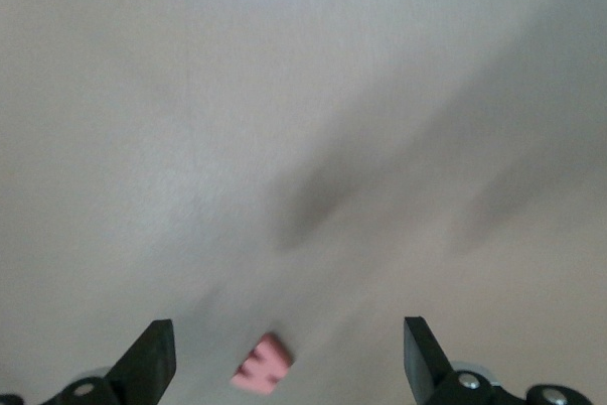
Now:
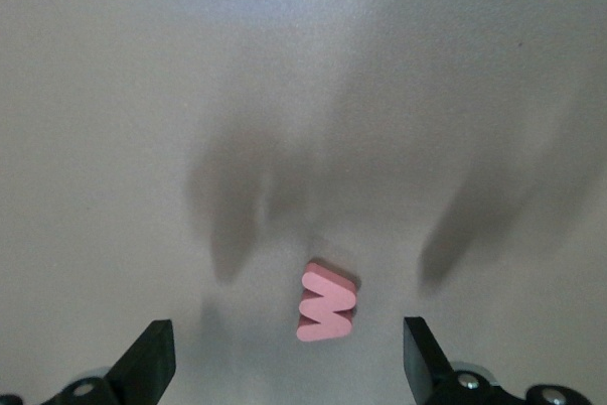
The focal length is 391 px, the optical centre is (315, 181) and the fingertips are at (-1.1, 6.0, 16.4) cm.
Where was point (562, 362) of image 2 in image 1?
out of view
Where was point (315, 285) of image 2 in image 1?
[264, 350]
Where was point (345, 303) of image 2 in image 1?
[278, 372]
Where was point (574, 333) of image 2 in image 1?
out of view
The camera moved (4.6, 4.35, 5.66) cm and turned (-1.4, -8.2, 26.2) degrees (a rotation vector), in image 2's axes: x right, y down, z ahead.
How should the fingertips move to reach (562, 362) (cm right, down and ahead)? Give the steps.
Match in image 1: out of view, so can't triangulate
Estimated depth ≈ 17.3 cm
Right of the camera ≈ 11.1 cm
Down from the camera ≈ 8.1 cm
From the fingertips = (right, down, depth) - fingertips = (11.1, 8.1, 17.3) - (-1.1, 6.0, 16.4) = (12.2, 2.1, 0.9) cm
Would closing now pinch that exact spot? no
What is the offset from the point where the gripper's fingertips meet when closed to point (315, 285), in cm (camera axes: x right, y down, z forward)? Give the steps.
Match in image 1: (264, 350)
Lens distortion: small
With the camera's turn undone = (264, 350) rotated by (1.4, 8.2, -26.2) degrees = (396, 333)
Disparity in x = 396 - 315 = 81 px
Pixels from centre = 396 - 315 = 81 px
Depth = (focal length × move right - pixels from centre × move ahead) / disparity = (391 × 4.6 - 81 × 5.66) / 81 = (1798.6 - 458.46) / 81 = 1340.14 / 81 = 16.5 cm
Right of the camera = (x - centre x) × depth / focal length = (315 - 315) × 16.5 / 391 = 0.0 cm
Down from the camera = (y - centre y) × depth / focal length = (285 - 181) × 16.5 / 391 = 4.4 cm
From the fingertips = (right, down, depth) - fingertips = (0.0, 4.4, 16.5) - (-1.1, 6.0, 16.4) = (1.1, -1.6, 0.1) cm
Would closing now pinch that exact spot? maybe
